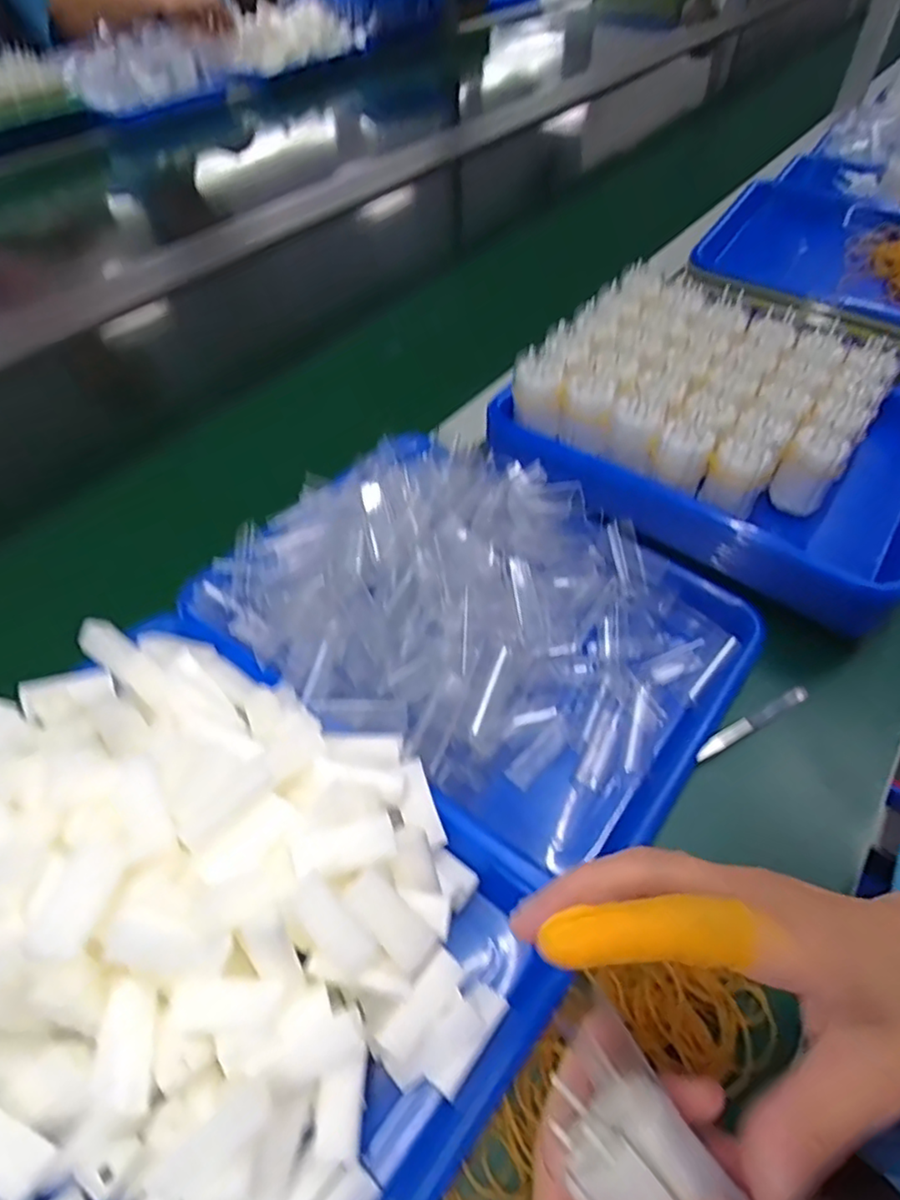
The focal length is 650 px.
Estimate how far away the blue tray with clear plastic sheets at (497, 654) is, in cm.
42.7
